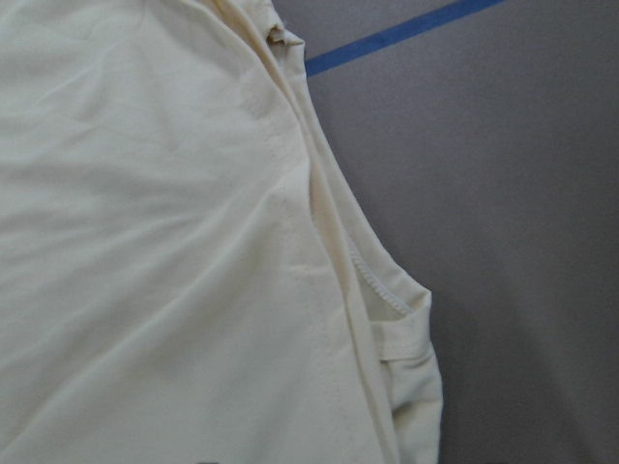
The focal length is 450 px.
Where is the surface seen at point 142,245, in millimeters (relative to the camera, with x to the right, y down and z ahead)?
(-84, 7, 223)

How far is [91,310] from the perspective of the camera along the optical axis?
0.718 ft

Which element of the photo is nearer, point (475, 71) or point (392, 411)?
point (392, 411)

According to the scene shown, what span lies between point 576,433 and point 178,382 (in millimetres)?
172

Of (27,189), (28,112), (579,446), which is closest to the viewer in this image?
(579,446)

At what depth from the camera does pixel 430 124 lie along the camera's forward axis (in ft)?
0.73

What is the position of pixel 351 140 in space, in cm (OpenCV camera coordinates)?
(2.1, -4.6, 22.7)

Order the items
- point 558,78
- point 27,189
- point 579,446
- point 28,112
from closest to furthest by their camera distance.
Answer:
point 579,446
point 558,78
point 27,189
point 28,112

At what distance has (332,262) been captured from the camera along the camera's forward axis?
207mm

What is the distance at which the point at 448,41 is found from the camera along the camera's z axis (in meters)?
0.23

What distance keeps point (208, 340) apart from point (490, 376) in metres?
0.13

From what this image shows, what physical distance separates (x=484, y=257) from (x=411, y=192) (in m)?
0.04

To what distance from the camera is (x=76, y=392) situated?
20.9 centimetres

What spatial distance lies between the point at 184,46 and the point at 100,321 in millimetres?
155

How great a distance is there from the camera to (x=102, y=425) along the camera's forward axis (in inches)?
8.07

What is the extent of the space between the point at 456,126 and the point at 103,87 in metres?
0.19

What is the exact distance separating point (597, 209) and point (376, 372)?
0.406 feet

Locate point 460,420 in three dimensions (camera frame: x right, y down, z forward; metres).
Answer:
(0.064, 0.081, 0.191)

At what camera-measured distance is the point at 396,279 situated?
0.20m

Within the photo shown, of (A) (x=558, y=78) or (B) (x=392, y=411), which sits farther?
(A) (x=558, y=78)

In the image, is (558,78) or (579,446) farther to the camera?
(558,78)

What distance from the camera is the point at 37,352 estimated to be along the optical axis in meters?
0.22

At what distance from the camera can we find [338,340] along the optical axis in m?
0.20
